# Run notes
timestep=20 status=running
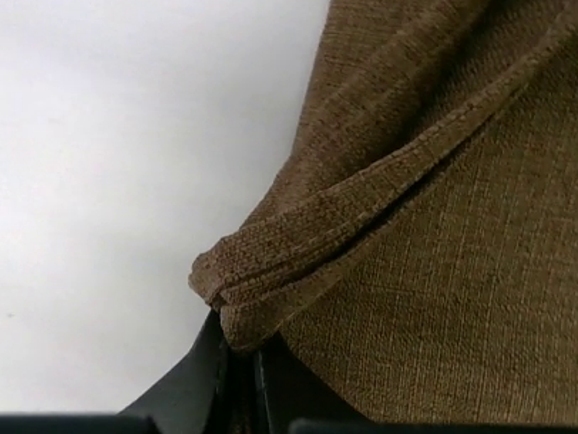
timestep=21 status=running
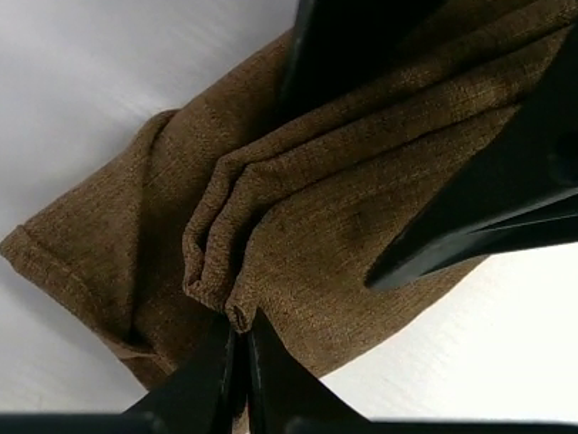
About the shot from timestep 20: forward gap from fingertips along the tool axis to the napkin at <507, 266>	0.012 m
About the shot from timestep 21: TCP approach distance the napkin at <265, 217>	0.030 m
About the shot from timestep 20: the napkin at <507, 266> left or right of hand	right
